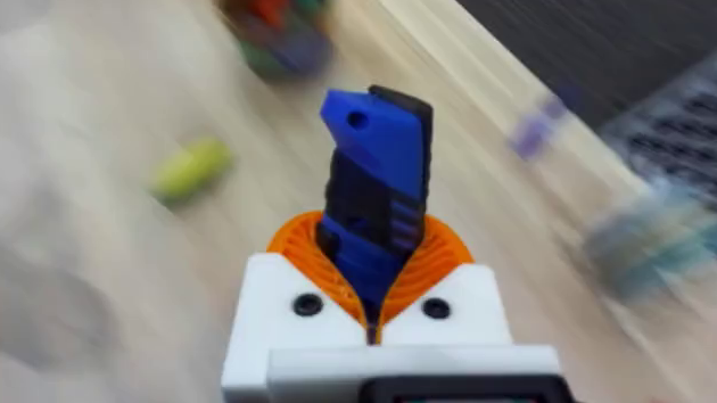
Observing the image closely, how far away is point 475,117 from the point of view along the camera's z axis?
507 millimetres

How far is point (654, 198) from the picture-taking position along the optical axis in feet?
1.13

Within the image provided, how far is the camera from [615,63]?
61.31 inches

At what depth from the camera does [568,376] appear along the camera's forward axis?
15.49 inches

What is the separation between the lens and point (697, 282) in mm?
426

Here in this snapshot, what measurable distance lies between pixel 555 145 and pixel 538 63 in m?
1.26

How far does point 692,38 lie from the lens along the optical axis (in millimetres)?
1599

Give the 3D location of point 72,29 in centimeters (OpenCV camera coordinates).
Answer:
(-39.6, -23.9, 57.4)

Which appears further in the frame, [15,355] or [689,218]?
[15,355]

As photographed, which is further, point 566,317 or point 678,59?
point 678,59

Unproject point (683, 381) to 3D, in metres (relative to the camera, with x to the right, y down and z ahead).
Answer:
(0.308, 0.171, 0.394)

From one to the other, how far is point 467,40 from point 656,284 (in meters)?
0.37

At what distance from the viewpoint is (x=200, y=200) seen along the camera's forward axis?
46.2 centimetres

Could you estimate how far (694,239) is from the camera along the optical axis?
0.33 m

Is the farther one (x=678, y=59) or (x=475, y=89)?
(x=678, y=59)

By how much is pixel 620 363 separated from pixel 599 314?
0.05 meters

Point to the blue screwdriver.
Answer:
(375, 182)

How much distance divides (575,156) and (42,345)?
0.59 metres
